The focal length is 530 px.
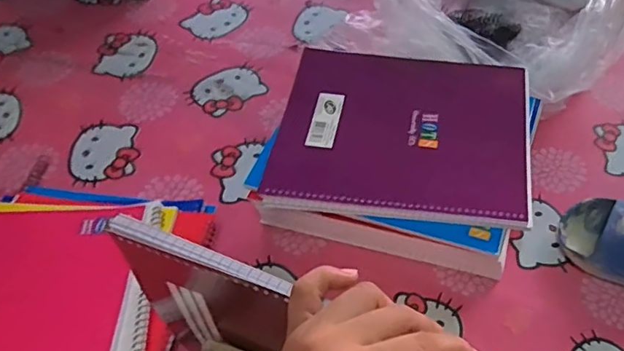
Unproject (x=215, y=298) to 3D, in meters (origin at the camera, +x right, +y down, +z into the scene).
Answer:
(-0.082, 0.112, 0.504)

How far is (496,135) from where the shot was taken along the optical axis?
0.510 m

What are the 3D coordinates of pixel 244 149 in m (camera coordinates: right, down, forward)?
(-0.071, -0.029, 0.625)

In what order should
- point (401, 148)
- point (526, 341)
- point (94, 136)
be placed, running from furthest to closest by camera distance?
point (94, 136) → point (401, 148) → point (526, 341)

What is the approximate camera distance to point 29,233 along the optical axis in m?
0.533

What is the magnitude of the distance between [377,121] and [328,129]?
5.1 centimetres

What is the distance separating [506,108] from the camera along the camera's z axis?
52.6 cm

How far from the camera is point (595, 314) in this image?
1.501 feet

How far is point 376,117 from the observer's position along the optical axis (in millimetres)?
539

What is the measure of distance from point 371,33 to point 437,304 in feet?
1.102

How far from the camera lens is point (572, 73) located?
0.545m

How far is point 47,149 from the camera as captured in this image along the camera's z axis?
2.120ft

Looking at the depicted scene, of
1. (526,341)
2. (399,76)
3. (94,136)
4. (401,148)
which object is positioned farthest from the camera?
(94,136)

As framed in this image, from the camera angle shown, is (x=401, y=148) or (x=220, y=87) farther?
(x=220, y=87)

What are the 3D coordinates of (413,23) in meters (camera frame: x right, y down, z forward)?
(0.121, -0.178, 0.605)

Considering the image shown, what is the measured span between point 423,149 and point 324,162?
9.8 cm

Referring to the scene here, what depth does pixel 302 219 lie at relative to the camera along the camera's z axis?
518mm

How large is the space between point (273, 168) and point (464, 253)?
0.667 feet

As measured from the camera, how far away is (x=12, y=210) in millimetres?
555

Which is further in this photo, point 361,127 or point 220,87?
point 220,87

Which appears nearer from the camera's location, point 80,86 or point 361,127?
point 361,127

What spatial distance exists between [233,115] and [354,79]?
6.65 inches

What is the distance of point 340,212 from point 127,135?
294 mm
